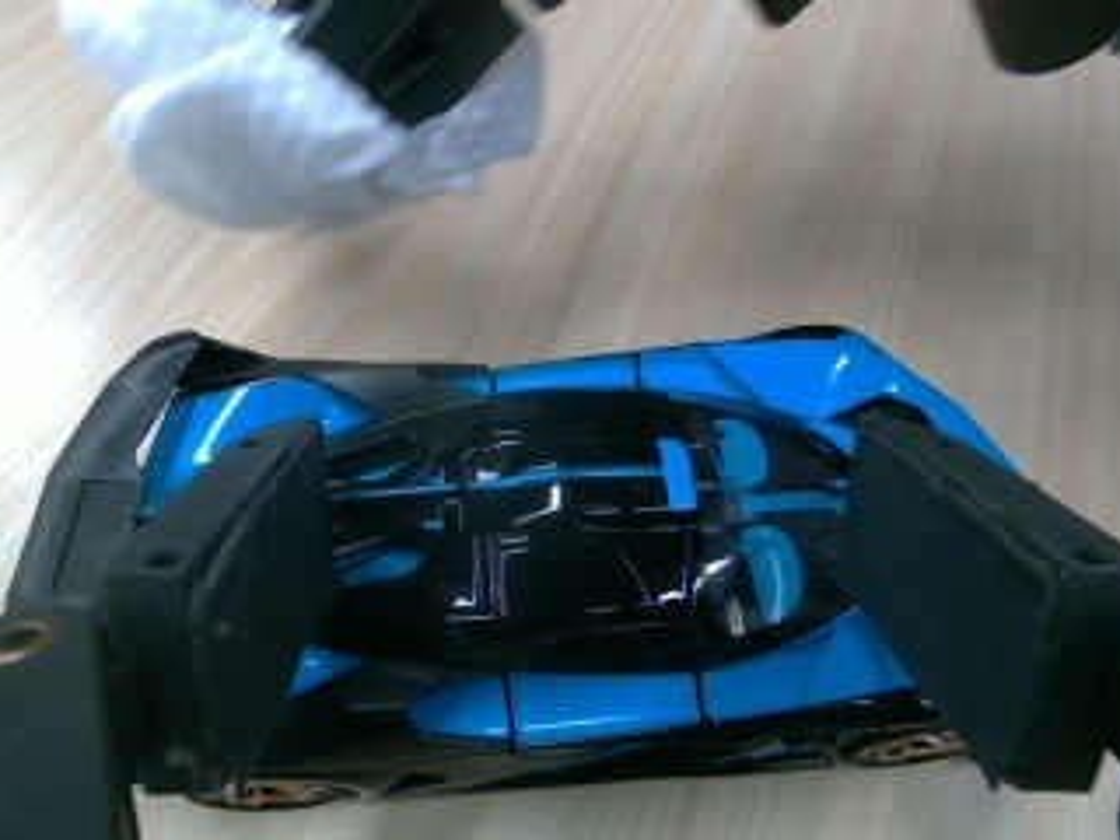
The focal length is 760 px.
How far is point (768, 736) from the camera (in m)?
0.097
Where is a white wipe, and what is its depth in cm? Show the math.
Position in the image: (253, 138)
Endpoints: (115, 107), (538, 127)
Apparent span = sqrt((538 - 115)^2 + (127 - 107)^2) = 423 px
Physical span: about 6.4 cm
Depth = focal length * physical span / apparent span = 760 * 6.4 / 423 = 11.5 cm
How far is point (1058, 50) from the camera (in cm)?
14.1
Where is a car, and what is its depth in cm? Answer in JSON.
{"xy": [593, 624], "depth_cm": 9.7}
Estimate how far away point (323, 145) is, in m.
0.109
